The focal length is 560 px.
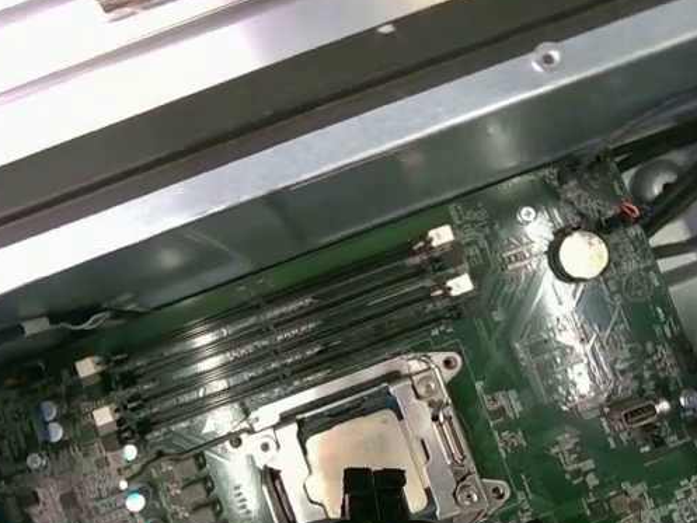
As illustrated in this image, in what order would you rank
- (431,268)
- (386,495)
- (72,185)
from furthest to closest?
(431,268), (386,495), (72,185)

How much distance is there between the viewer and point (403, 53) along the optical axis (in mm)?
86

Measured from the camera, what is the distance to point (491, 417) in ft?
0.746

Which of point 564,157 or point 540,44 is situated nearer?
point 540,44

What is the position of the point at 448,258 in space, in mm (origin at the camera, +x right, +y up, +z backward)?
(38, 1, -215)

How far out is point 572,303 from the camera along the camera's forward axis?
9.12 inches

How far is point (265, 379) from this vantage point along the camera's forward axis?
0.747 ft

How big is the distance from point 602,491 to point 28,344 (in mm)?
234

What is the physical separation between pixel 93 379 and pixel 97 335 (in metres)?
0.021

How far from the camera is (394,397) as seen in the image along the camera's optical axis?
0.727 ft

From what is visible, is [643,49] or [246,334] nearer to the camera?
[643,49]

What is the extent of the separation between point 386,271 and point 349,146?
14.7 cm

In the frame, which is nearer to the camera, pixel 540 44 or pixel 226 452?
pixel 540 44

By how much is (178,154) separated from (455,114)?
1.68 inches

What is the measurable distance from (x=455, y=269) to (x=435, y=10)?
0.496 feet

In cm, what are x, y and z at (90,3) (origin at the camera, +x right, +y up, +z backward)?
(-12.5, 12.5, -26.9)

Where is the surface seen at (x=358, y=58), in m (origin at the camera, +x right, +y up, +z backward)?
(0.001, 0.031, -0.086)

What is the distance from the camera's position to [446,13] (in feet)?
0.282

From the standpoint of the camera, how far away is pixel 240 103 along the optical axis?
85 millimetres

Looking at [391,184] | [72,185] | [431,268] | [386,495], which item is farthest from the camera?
[431,268]

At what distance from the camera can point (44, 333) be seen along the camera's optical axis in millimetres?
197

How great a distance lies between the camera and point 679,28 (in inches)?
3.45

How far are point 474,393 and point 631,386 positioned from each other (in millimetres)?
65
